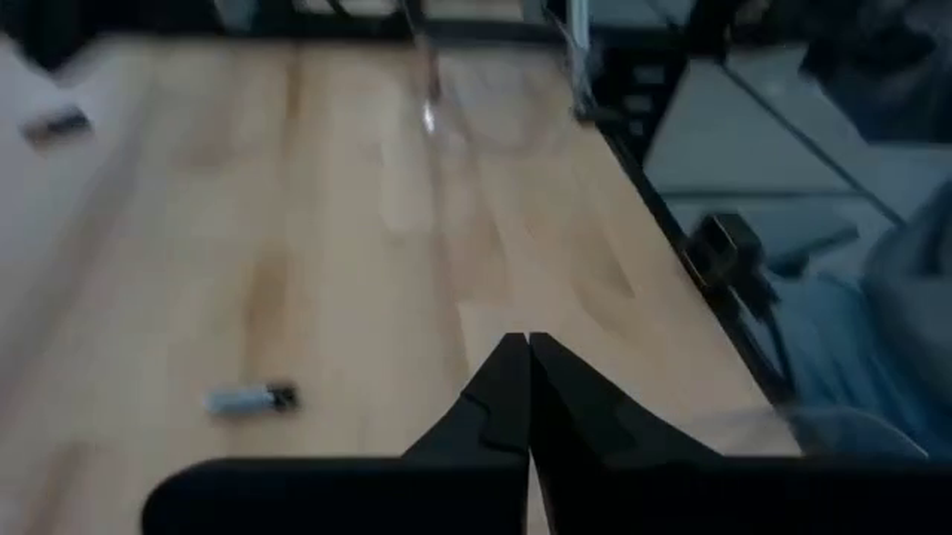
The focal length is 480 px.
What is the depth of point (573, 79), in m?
0.61
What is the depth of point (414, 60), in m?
0.62
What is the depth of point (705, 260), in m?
0.38
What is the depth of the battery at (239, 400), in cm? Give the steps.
Real size ≈ 5.1 cm
Edge pixels: (205, 404), (297, 394)
Apparent size = √((297 - 205)² + (404 - 394)²) = 93 px
Depth = focal length × real size / apparent size = 480 × 5.1 / 93 = 26.3 cm
